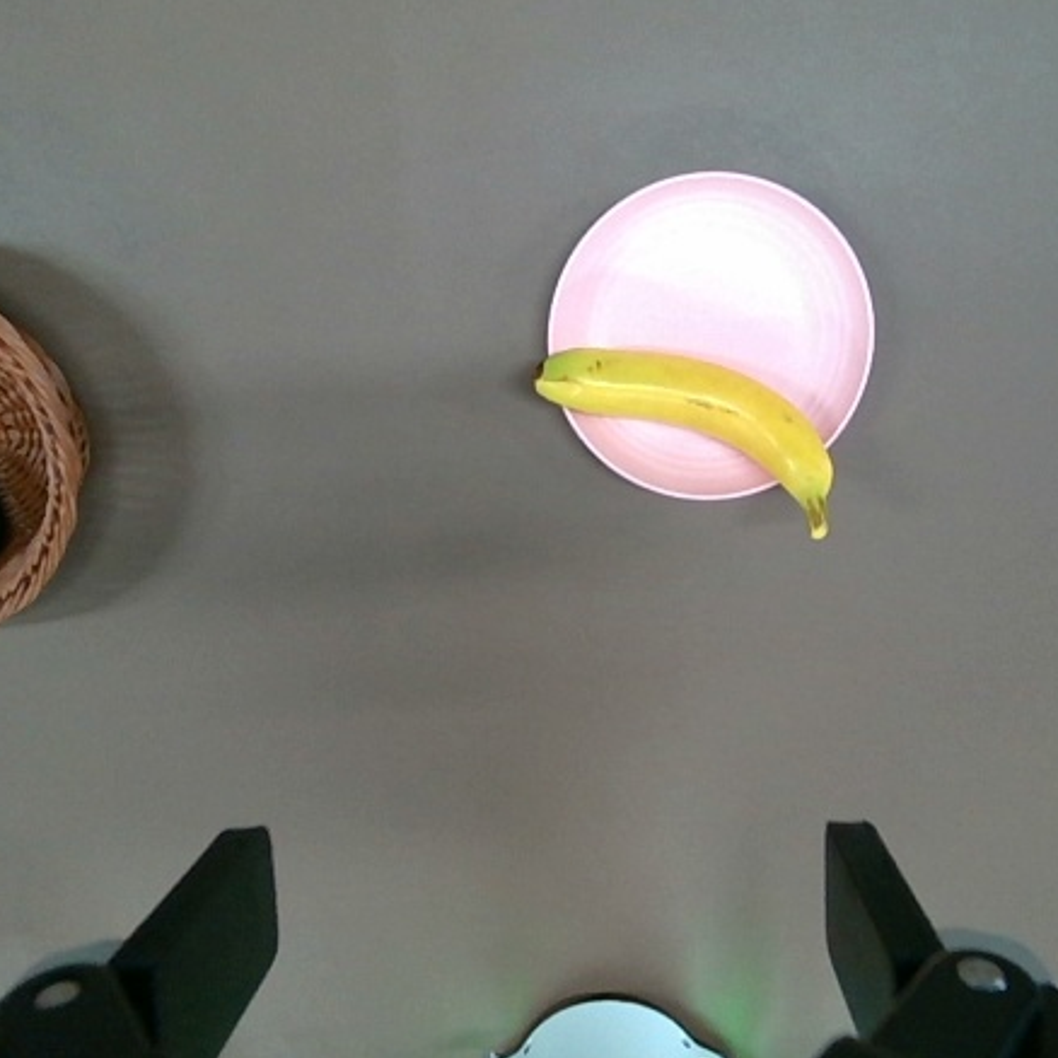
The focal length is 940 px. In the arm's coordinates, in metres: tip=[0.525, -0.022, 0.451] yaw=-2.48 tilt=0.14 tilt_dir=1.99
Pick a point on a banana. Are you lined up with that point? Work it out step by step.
Banana: at (614, 382)
Spot straight below the gripper: (610, 421)
Gap right in the image ≈ 0.004 m
Gap up in the image ≈ 0.028 m
Image right, in the arm's axes = (cos(yaw), sin(yaw)) = (cos(-2.48), sin(-2.48)) = (-0.789, -0.614)
Image up, in the arm's axes = (-sin(yaw), cos(yaw)) = (0.614, -0.789)
Move = gap right × image right + gap up × image up = 0.004 × (-0.789, -0.614) + 0.028 × (0.614, -0.789) = (0.014, -0.025) m
New position = tip + move = (0.525, -0.022) + (0.014, -0.025) = (0.539, -0.047) m
Distance to move = √(0.014² + (-0.025)²) = 0.029 m
Lined up (within 0.02 m)? 0.029 ≥ 0.02, so no
